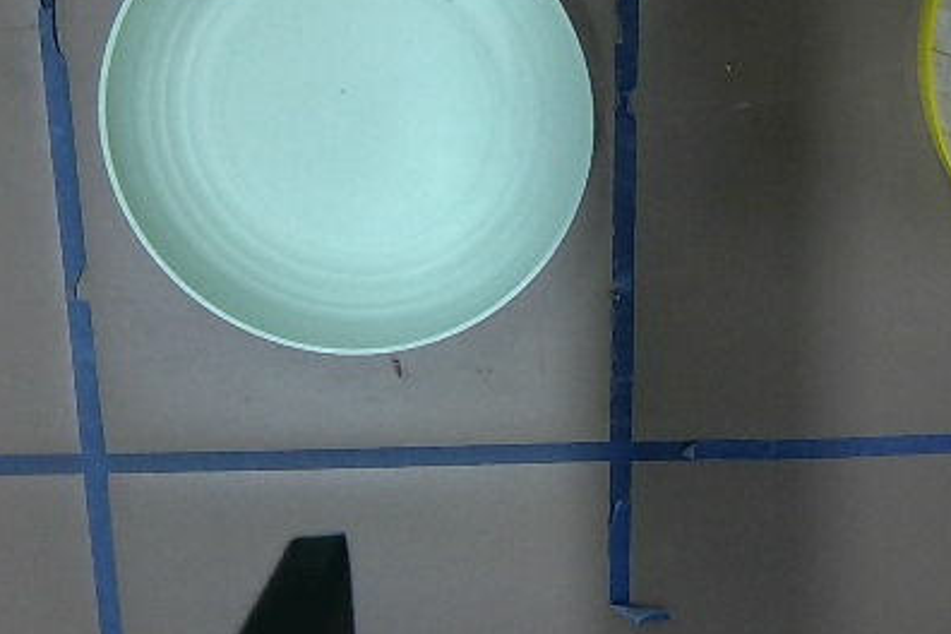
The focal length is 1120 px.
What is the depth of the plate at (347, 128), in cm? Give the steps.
Actual size ≈ 20.2 cm
Edge pixels: (102, 116), (591, 116)
Size in the image = 591 - 102 = 489 px
Distance from the camera = focal length · actual size / size in the image = 1120 · 20.2 / 489 = 46.3 cm
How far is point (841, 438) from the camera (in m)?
0.554
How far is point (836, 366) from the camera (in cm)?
54.5
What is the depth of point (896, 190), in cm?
51.9
